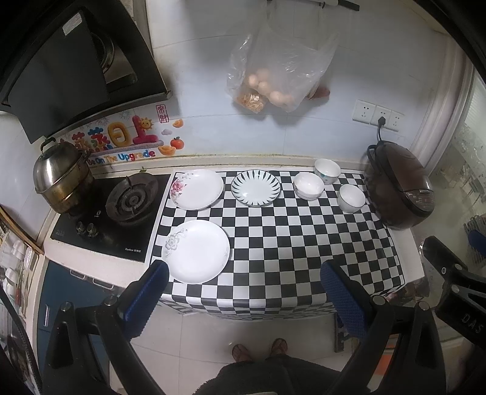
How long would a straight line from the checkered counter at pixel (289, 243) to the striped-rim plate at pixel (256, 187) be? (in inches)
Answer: roughly 9.8 inches
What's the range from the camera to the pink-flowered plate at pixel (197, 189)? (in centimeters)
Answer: roughly 70.1 centimeters
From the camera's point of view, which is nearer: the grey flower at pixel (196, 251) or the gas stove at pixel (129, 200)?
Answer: the grey flower
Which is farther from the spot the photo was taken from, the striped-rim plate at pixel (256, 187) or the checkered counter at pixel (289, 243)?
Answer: the striped-rim plate
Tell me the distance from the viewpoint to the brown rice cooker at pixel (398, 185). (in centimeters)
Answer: roughly 45.5 centimeters
